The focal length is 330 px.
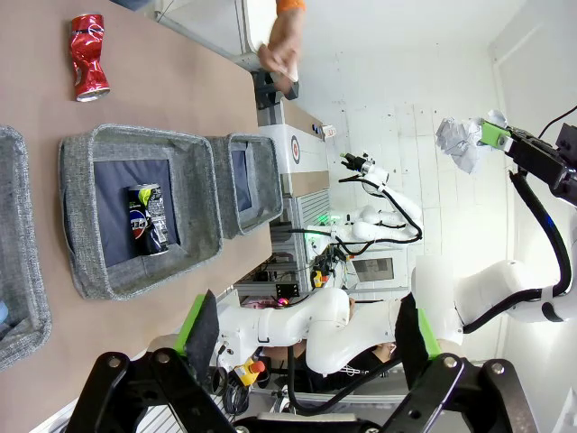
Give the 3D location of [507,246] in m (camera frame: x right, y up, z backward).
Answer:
(2.256, -0.270, -2.919)

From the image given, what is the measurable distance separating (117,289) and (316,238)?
1673 mm

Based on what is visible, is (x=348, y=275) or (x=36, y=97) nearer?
(x=36, y=97)

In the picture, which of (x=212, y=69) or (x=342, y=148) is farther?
(x=342, y=148)

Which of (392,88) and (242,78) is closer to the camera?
(242,78)

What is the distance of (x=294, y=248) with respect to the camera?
1.97 metres

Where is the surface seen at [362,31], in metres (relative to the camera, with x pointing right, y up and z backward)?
(0.642, 1.718, -2.581)

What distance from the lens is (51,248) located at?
1.112ft

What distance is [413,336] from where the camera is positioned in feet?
0.37

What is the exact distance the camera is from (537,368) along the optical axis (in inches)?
86.28

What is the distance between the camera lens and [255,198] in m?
0.93

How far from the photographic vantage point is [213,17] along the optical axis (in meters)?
1.90

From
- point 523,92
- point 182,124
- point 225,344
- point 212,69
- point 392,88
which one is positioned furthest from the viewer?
point 392,88

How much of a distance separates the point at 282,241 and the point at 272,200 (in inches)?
41.93

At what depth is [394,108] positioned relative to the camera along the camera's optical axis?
3.07m

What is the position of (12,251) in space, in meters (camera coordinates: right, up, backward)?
(-0.301, -0.033, -0.259)

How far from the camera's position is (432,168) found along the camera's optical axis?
10.045 feet

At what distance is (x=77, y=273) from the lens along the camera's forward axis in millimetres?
363

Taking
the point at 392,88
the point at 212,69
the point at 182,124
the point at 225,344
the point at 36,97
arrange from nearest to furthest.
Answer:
the point at 36,97 → the point at 182,124 → the point at 212,69 → the point at 225,344 → the point at 392,88

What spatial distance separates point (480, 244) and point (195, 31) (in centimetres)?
327.3

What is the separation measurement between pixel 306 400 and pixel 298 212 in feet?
3.73

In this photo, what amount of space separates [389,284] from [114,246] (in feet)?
9.05

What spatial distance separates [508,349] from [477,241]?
50.80 inches
